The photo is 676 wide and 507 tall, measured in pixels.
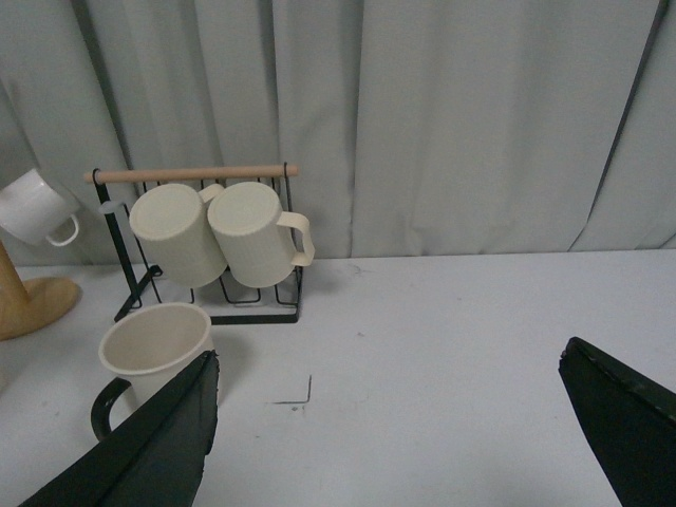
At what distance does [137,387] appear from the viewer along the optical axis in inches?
13.26

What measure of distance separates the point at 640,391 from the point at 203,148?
530 millimetres

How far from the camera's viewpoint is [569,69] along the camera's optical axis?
0.471 metres

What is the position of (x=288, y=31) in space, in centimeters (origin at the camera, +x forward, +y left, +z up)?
(44.1, 5.2, 24.0)

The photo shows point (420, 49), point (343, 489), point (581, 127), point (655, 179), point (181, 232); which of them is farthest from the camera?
point (655, 179)

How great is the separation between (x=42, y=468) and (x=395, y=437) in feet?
1.010

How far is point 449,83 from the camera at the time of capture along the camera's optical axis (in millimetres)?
480

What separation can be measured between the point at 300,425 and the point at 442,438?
129 mm

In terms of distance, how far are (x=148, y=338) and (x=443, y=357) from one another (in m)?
0.307

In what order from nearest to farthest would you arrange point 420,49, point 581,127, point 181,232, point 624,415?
point 624,415, point 181,232, point 420,49, point 581,127

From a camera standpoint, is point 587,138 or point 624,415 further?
point 587,138

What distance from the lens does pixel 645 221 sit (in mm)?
601

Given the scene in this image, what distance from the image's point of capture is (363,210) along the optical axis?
0.580 meters

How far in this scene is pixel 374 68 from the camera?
1.519ft

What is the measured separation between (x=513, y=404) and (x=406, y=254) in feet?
0.941

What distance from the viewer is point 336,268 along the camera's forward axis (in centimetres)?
62.0

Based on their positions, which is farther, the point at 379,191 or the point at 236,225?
the point at 379,191

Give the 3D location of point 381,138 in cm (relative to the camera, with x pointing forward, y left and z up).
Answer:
(51.2, -5.3, 14.6)

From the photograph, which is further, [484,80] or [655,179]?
[655,179]

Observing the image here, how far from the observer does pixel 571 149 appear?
0.525 meters

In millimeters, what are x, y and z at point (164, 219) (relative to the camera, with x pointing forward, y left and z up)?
(422, 175, 40)

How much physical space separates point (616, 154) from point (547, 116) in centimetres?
11.1

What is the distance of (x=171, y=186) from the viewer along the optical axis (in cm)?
44.5
